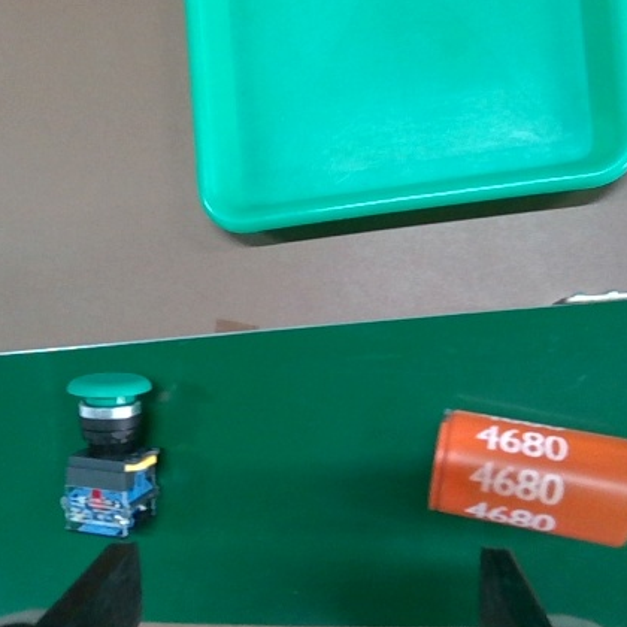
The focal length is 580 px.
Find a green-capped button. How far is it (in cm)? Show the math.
Pixel: (102, 390)
Opposite edges: (67, 389), (150, 389)
Size in the image = 150 - 67 = 83 px
True size ≈ 4.4 cm
Depth = focal length * true size / size in the image = 580 * 4.4 / 83 = 30.7 cm
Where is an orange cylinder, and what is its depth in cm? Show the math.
Pixel: (550, 479)
Opposite edges: (529, 527), (547, 426)
Size in the image = sqrt((547 - 529)^2 + (527 - 426)^2) = 103 px
True size ≈ 3.9 cm
Depth = focal length * true size / size in the image = 580 * 3.9 / 103 = 22.0 cm
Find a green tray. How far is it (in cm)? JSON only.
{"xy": [354, 103], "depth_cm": 35.5}
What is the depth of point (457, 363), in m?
0.274
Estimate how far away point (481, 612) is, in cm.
14.5
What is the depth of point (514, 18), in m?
0.336
